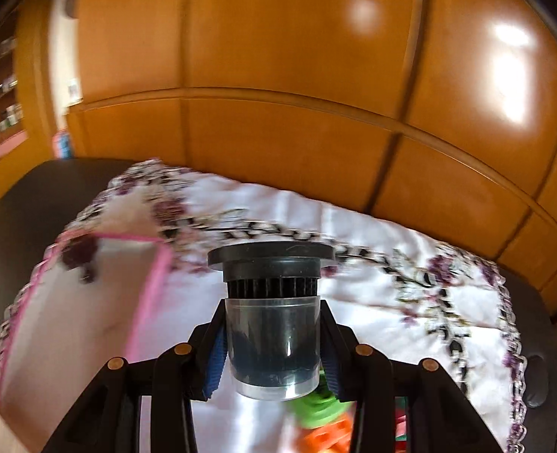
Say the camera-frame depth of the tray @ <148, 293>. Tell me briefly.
Measured from the camera, the tray @ <148, 293> is 19.5 cm away.
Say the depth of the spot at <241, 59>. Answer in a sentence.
Measured from the camera, the spot at <241, 59> is 30.5 cm away.
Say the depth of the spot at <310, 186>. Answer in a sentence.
Measured from the camera, the spot at <310, 186> is 43.0 cm away.
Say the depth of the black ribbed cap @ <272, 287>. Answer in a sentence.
Measured from the camera, the black ribbed cap @ <272, 287> is 8.8 cm away.
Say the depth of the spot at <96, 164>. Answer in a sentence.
Measured from the camera, the spot at <96, 164> is 46.0 cm away.
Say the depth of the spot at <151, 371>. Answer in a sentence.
Measured from the camera, the spot at <151, 371> is 6.3 cm away.
